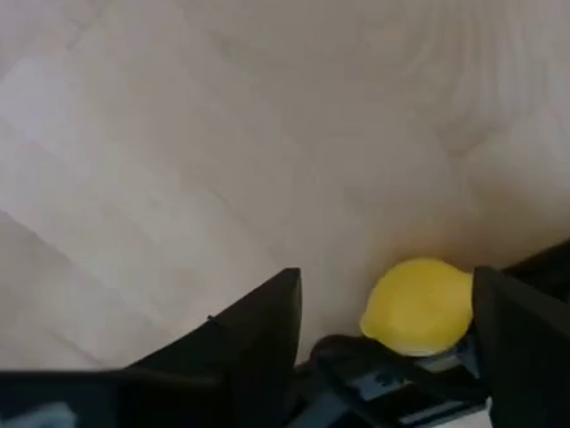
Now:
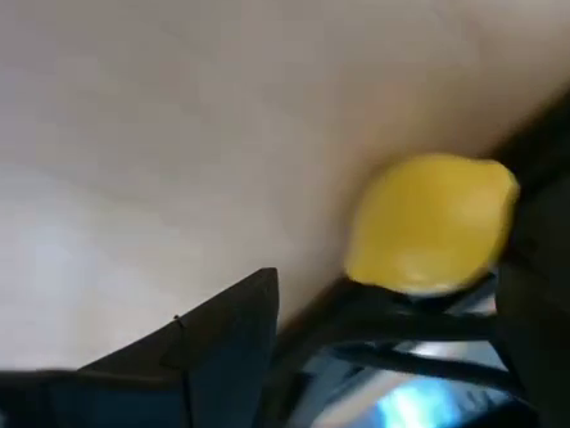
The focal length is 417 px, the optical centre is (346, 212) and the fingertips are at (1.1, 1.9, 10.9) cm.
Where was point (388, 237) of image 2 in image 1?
[392, 306]
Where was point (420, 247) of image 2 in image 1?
[411, 318]
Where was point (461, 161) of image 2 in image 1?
[447, 266]
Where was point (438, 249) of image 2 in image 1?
[423, 322]
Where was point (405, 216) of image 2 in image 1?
[406, 294]
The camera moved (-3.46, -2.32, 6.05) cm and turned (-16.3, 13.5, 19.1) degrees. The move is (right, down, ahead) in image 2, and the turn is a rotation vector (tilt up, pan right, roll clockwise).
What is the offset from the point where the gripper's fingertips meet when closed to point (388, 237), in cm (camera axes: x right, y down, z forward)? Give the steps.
Match in image 1: (392, 306)
Lens distortion: small
Corrected for the turn = (392, 306) rotated by (16.3, -13.5, -19.1) degrees = (303, 184)
Disparity in x = 303 - 388 = -85 px
Pixels from centre = 303 - 346 = -43 px
Depth = (focal length * move right - pixels from centre * move ahead) / disparity = (417 * (-3.46) - (-43) * 6.05) / (-85) = (-1442.82 - (-260.15)) / (-85) = -1182.67 / (-85) = 13.9 cm
Right of the camera = (x - centre x) * depth / focal length = (388 - 346) * 13.9 / 417 = 1.4 cm
Down from the camera = (y - centre y) * depth / focal length = (237 - 212) * 13.9 / 417 = 0.8 cm
Offset = (right, down, depth) - fingertips = (1.4, 0.8, 13.9) - (1.1, 1.9, 10.9) = (0.3, -1.1, 3.0) cm
If I closed now, would that point be between the fingertips? no
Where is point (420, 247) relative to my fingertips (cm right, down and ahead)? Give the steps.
Match in image 1: (411, 318)
Lens distortion: small
Corrected for the turn = (411, 318) rotated by (16.3, -13.5, -19.1) degrees = (323, 188)
Disparity in x = 323 - 420 = -97 px
Pixels from centre = 323 - 346 = -23 px
Depth = (focal length * move right - pixels from centre * move ahead) / disparity = (417 * (-3.46) - (-23) * 6.05) / (-97) = (-1442.82 - (-139.15)) / (-97) = -1303.67 / (-97) = 13.4 cm
Right of the camera = (x - centre x) * depth / focal length = (420 - 346) * 13.4 / 417 = 2.4 cm
Down from the camera = (y - centre y) * depth / focal length = (247 - 212) * 13.4 / 417 = 1.1 cm
Offset = (right, down, depth) - fingertips = (2.4, 1.1, 13.4) - (1.1, 1.9, 10.9) = (1.3, -0.8, 2.5) cm
If I closed now, would that point be between the fingertips? no
